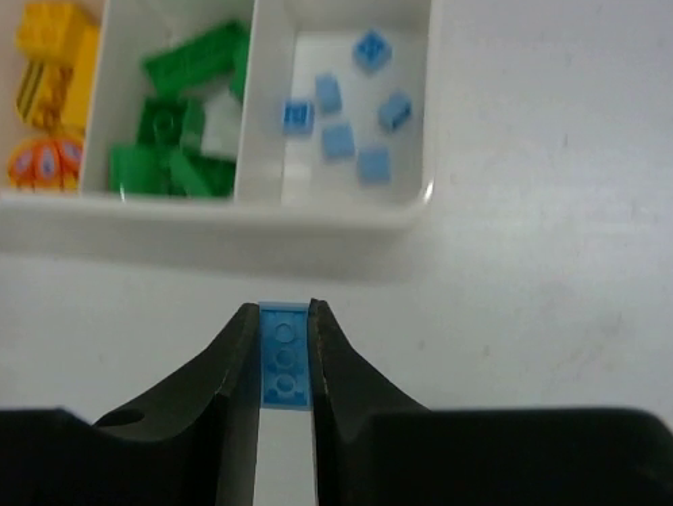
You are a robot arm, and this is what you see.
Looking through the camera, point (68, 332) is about 33.3 centimeters away.
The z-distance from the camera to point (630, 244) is 27.2 centimeters.
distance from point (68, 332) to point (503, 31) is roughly 31.7 centimeters
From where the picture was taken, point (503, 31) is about 29.6 centimeters away.
